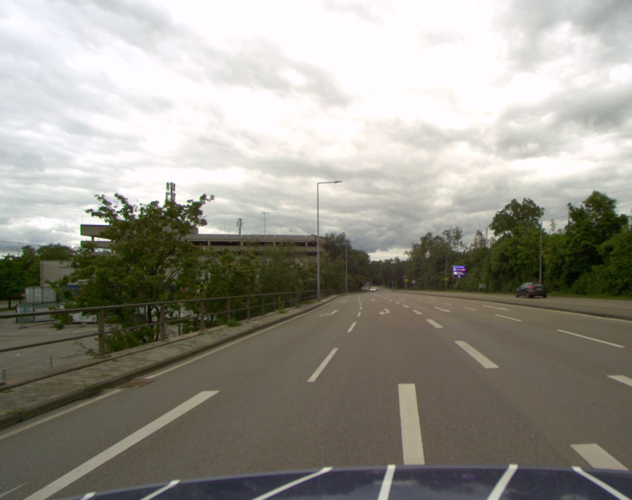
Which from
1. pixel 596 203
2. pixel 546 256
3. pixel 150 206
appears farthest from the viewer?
pixel 546 256

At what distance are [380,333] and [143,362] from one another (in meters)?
6.67

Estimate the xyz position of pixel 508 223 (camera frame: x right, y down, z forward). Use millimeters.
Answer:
(27098, -3896, 46771)

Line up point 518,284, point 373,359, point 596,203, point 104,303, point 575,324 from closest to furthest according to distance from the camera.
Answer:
point 373,359, point 575,324, point 104,303, point 596,203, point 518,284

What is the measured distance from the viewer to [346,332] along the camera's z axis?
12400mm

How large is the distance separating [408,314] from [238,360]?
36.7 feet

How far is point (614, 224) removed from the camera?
2762 centimetres

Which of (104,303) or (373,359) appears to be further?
(104,303)

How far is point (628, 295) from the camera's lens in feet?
74.3

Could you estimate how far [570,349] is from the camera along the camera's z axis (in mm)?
7180

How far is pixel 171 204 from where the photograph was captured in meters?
16.5

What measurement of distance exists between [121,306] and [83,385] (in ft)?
29.5

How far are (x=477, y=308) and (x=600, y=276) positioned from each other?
1486 centimetres

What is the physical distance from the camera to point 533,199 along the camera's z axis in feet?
152

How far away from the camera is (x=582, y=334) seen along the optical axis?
8947 millimetres

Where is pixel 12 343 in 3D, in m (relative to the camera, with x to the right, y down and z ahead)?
(-30.52, 10.08, 44.29)

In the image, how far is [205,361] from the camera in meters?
9.01

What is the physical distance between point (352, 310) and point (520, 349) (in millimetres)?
16524

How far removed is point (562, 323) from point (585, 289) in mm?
23074

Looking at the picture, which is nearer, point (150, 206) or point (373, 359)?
point (373, 359)

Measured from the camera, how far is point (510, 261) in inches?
1686

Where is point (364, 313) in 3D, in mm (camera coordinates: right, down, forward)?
(2928, 3675, 20604)

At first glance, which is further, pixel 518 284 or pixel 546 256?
pixel 518 284
